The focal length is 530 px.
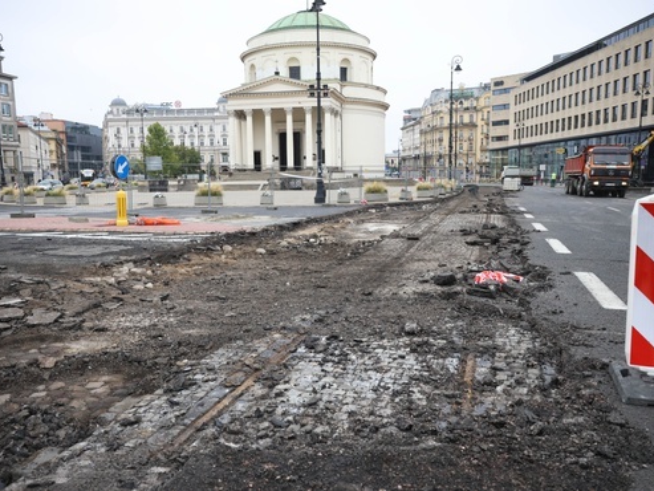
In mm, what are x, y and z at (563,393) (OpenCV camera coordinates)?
(1532, 960, 3481)

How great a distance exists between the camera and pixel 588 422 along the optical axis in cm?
308

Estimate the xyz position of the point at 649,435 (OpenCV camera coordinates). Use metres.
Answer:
(1.78, 1.05, 2.96)

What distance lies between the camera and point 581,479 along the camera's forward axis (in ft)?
8.29

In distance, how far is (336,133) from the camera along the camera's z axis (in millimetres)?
69594

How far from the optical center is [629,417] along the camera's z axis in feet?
10.4

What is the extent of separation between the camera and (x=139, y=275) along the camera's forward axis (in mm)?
7680

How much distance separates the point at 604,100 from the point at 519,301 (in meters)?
69.9

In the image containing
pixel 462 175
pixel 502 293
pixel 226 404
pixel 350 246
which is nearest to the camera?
pixel 226 404

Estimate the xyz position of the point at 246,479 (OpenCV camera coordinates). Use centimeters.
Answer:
(-39, 111, 252)

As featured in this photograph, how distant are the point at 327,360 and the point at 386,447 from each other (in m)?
1.38

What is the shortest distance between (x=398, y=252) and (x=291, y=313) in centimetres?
471

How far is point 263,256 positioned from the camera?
9653 millimetres

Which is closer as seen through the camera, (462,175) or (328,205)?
(328,205)

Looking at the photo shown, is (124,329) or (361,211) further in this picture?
(361,211)

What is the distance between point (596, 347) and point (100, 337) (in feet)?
14.2

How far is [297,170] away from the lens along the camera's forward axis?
55.9 meters

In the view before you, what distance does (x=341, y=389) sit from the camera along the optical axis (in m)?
3.57

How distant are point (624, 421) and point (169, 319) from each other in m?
4.10

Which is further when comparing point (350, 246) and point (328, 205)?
point (328, 205)

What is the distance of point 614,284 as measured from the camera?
7005 mm

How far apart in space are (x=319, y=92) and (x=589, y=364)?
1062 inches

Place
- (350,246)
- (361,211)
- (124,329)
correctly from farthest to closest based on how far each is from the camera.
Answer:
1. (361,211)
2. (350,246)
3. (124,329)
